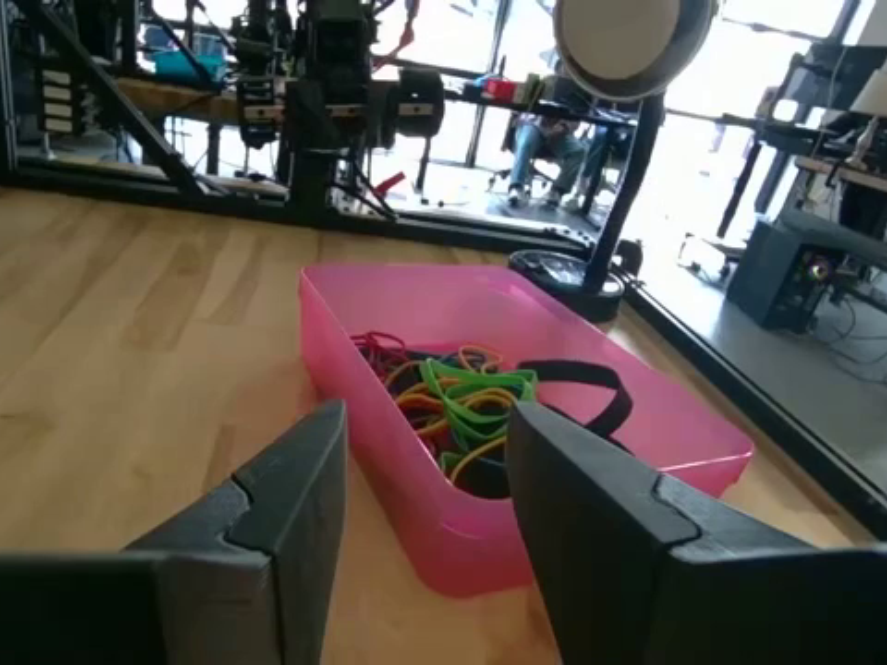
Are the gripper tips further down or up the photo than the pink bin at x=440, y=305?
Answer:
In the photo, the gripper tips appear further down.
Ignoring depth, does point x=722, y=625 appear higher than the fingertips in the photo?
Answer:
No.
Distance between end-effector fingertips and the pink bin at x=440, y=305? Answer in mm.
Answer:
Close to 391 mm.
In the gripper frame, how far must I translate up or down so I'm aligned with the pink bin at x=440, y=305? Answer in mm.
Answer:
Move 99 mm down.
